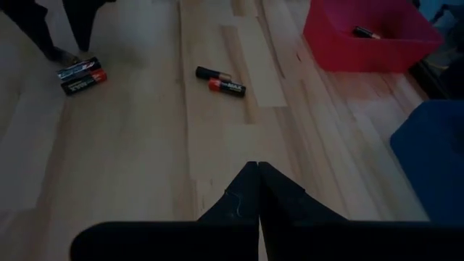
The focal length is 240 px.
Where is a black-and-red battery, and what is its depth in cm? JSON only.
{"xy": [81, 76], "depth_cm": 27.6}
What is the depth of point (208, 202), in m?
0.23
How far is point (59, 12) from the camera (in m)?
0.35
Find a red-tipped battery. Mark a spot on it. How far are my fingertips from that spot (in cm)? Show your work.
Where the fingertips would meet: pixel (257, 171), depth ≈ 10.9 cm
Red-tipped battery: pixel (226, 87), depth ≈ 30.4 cm
Forward = object depth − fingertip depth = 30.4 − 10.9 = 19.5 cm
Right of the fingertips ≈ -2.1 cm
Down from the fingertips ≈ -7.6 cm
Distance = √(forward² + right² + down²) = √(19.5² + (-2.1)² + (-7.6)²) = 21.0 cm
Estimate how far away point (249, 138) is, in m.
0.28
